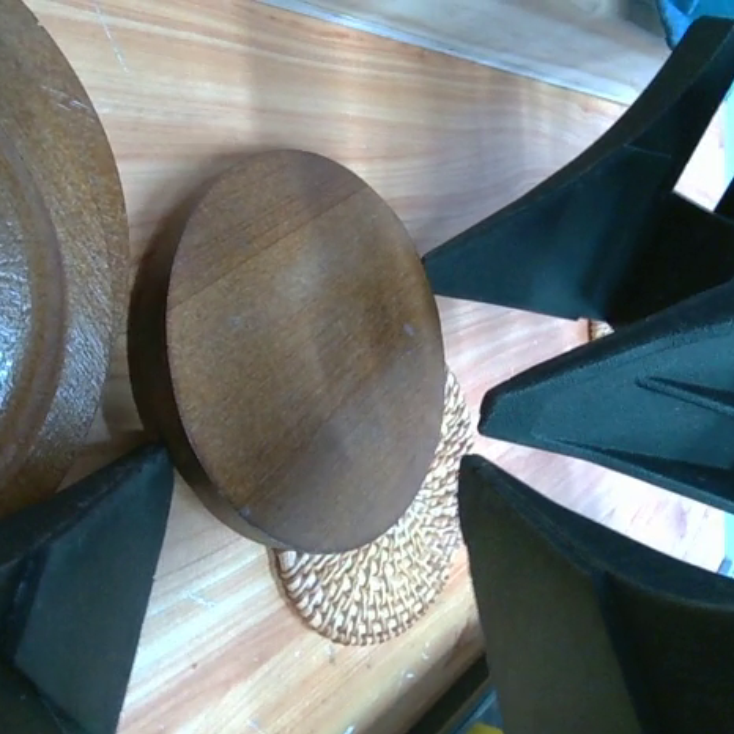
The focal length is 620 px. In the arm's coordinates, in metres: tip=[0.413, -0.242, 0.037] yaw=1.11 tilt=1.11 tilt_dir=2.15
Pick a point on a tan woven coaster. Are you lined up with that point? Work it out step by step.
Tan woven coaster: pixel (359, 597)
Spot straight below the gripper: (290, 457)
Gap right in the picture ≈ 0.057 m
Gap up in the picture ≈ -0.054 m
Picture right, in the arm's axes = (cos(yaw), sin(yaw)) = (cos(1.11), sin(1.11)) = (0.445, 0.896)
Picture up, in the arm's axes = (-sin(yaw), cos(yaw)) = (-0.896, 0.445)
Move = gap right × picture right + gap up × picture up = 0.057 × (0.445, 0.896) + (-0.054) × (-0.896, 0.445) = (0.074, 0.027) m
Goal = tip + move = (0.413, -0.242) + (0.074, 0.027) = (0.487, -0.215) m
Length of the move = √(0.074² + 0.027²) = 0.079 m
Lined up (within 0.02 m)? 0.079 ≥ 0.02, so no
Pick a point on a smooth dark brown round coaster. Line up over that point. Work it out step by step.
Smooth dark brown round coaster: pixel (287, 347)
Spot straight below the gripper: (290, 457)
Gap right in the picture ≈ -0.001 m
Gap up in the picture ≈ 0.027 m
Picture right, in the arm's axes = (cos(yaw), sin(yaw)) = (cos(1.11), sin(1.11)) = (0.445, 0.896)
Picture up, in the arm's axes = (-sin(yaw), cos(yaw)) = (-0.896, 0.445)
Move = gap right × picture right + gap up × picture up = -0.001 × (0.445, 0.896) + 0.027 × (-0.896, 0.445) = (-0.025, 0.011) m
Goal = tip + move = (0.413, -0.242) + (-0.025, 0.011) = (0.388, -0.231) m
Length of the move = √((-0.025)² + 0.011²) = 0.027 m
Lined up before the move (within 0.02 m)? 0.027 ≥ 0.02, so no
